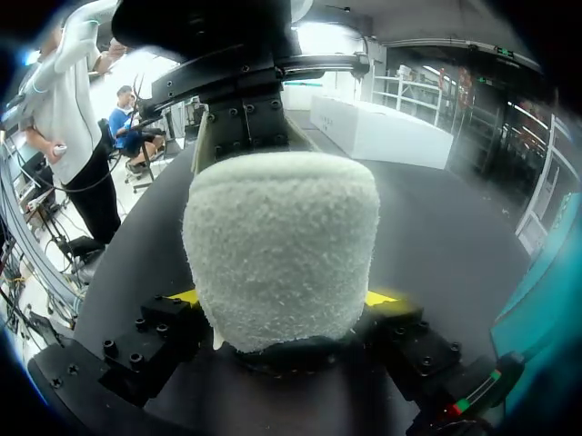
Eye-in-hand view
More than 200 mm between the camera and the spot at pixel x=391, y=140? Reply YES or NO.
YES
More than 200 mm between the camera and the spot at pixel x=260, y=138? Reply YES or NO.
NO
More than 20 mm between the camera and the spot at pixel x=353, y=252? Reply YES or NO.
YES
More than 84 mm between the camera and the spot at pixel x=398, y=269? Reply YES or NO.
YES
More than 4000 mm between the camera and the spot at pixel x=138, y=170? Reply YES or NO.
NO
More than 200 mm between the camera and the spot at pixel x=189, y=276? Reply YES or NO.
NO
